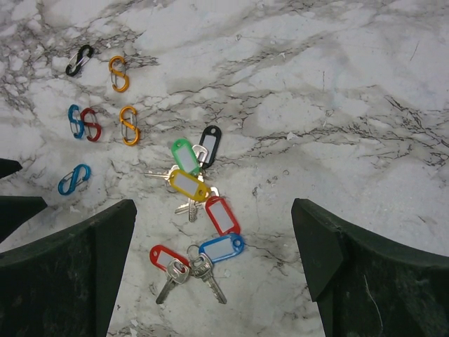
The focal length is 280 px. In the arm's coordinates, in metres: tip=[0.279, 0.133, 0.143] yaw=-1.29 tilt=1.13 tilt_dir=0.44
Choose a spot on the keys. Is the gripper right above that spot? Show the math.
Keys: pixel (191, 211)
Going straight down, the gripper lands at: (259, 216)
Gap right in the image ≈ -0.073 m
Gap up in the image ≈ 0.007 m
Image right, in the arm's axes = (cos(yaw), sin(yaw)) = (cos(-1.29), sin(-1.29)) = (0.277, -0.961)
Image up, in the arm's axes = (-sin(yaw), cos(yaw)) = (0.961, 0.277)
Move = gap right × image right + gap up × image up = -0.073 × (0.277, -0.961) + 0.007 × (0.961, 0.277) = (-0.013, 0.072) m
New position = tip + move = (0.279, 0.133) + (-0.013, 0.072) = (0.266, 0.205) m
Length of the move = √((-0.013)² + 0.072²) = 0.073 m
Lined up (within 0.02 m)? 0.073 ≥ 0.02, so no
